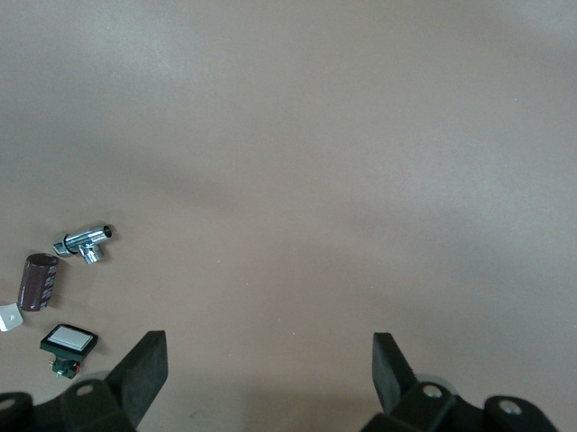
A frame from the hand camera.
The dark cylinder at column 39, row 280 has a depth from the camera of 38.6cm.
Relative to the camera, the black-and-white switch at column 68, row 342 sits at a depth of 40.2cm.
The distance from the metal fitting at column 86, row 241 to the spot at column 148, row 155 is 11.7cm.
The spot at column 231, row 224 lies at a distance from the black-and-white switch at column 68, row 342 of about 23.5cm.
Measured from the camera, the closer of the spot at column 207, row 299 and the spot at column 388, row 73 is the spot at column 388, row 73.
